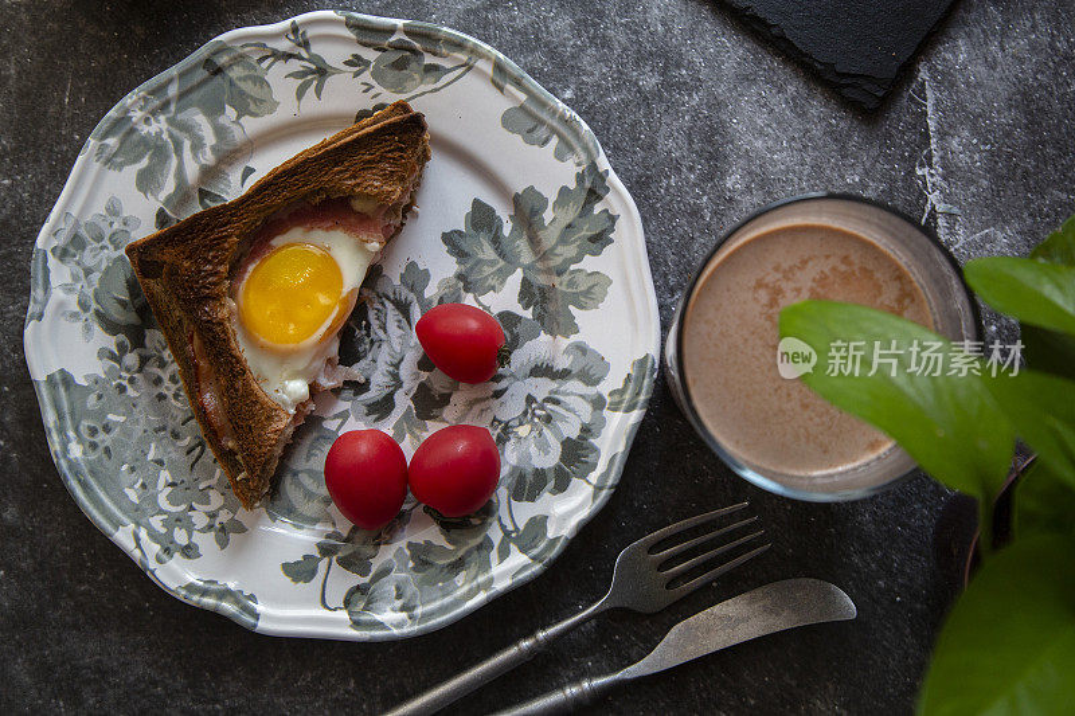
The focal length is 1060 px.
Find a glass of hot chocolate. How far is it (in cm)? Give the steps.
Pixel: (750, 340)
Endpoints: (737, 472), (874, 203)
Span in the image = sqrt((874 - 737)^2 + (472 - 203)^2) = 302 px
Physical span ≈ 9.2 cm
Depth = focal length * physical span / span in the image = 1060 * 9.2 / 302 = 32.3 cm
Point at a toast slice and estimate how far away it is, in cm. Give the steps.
Pixel: (215, 263)
Endpoints: (195, 417), (397, 102)
Span in the image = sqrt((397 - 195)^2 + (417 - 102)^2) = 374 px
Physical span ≈ 12.6 cm
Depth = focal length * physical span / span in the image = 1060 * 12.6 / 374 = 35.7 cm
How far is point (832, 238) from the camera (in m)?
0.327
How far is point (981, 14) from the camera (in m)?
0.388
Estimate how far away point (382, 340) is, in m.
0.371
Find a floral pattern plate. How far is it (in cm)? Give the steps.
Pixel: (460, 243)
Endpoints: (57, 464), (626, 195)
Span in the image = sqrt((626 - 57)^2 + (464 - 195)^2) = 629 px
Physical span ≈ 21.4 cm
Depth = focal length * physical span / span in the image = 1060 * 21.4 / 629 = 36.1 cm
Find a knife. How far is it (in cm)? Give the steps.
Pixel: (711, 637)
Endpoints: (499, 715), (837, 589)
Span in the image = sqrt((837 - 499)^2 + (715 - 589)^2) = 361 px
Physical span ≈ 12.2 cm
Depth = focal length * physical span / span in the image = 1060 * 12.2 / 361 = 35.8 cm
